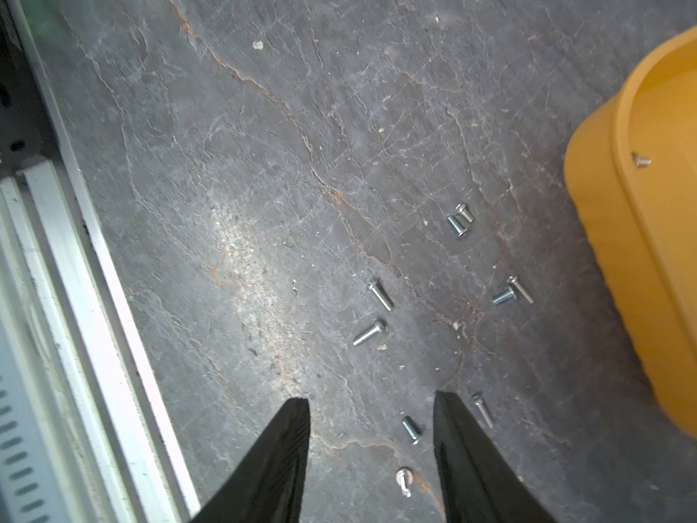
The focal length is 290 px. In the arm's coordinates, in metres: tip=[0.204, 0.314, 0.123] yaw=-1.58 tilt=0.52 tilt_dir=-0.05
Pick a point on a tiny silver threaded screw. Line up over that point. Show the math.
Tiny silver threaded screw: at (408, 422)
Spot straight below the gripper: (370, 340)
Error right in the image ≈ 0.027 m
Error up in the image ≈ -0.055 m
Image right, in the arm's axes = (cos(yaw), sin(yaw)) = (cos(-1.58), sin(-1.58)) = (-0.009, -1.000)
Image up, in the arm's axes = (-sin(yaw), cos(yaw)) = (1.000, -0.009)
Move = error right * image right + error up * image up = 0.027 * (-0.009, -1.000) + (-0.055) * (1.000, -0.009) = (-0.055, -0.027) m
Goal = tip + move = (0.204, 0.314) + (-0.055, -0.027) = (0.149, 0.287) m
Distance to move = sqrt((-0.055)^2 + (-0.027)^2) = 0.061 m
Lined up before the move (within 0.02 m)? 0.061 >= 0.02, so no
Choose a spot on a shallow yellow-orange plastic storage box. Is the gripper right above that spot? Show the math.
Shallow yellow-orange plastic storage box: at (681, 160)
Spot straight below the gripper: (370, 340)
Error right in the image ≈ 0.222 m
Error up in the image ≈ 0.120 m
Image right, in the arm's axes = (cos(yaw), sin(yaw)) = (cos(-1.58), sin(-1.58)) = (-0.009, -1.000)
Image up, in the arm's axes = (-sin(yaw), cos(yaw)) = (1.000, -0.009)
Move = error right * image right + error up * image up = 0.222 * (-0.009, -1.000) + 0.120 * (1.000, -0.009) = (0.118, -0.223) m
Goal = tip + move = (0.204, 0.314) + (0.118, -0.223) = (0.322, 0.091) m
Distance to move = sqrt(0.118^2 + (-0.223)^2) = 0.252 m
Lined up (within 0.02 m)? 0.252 >= 0.02, so no
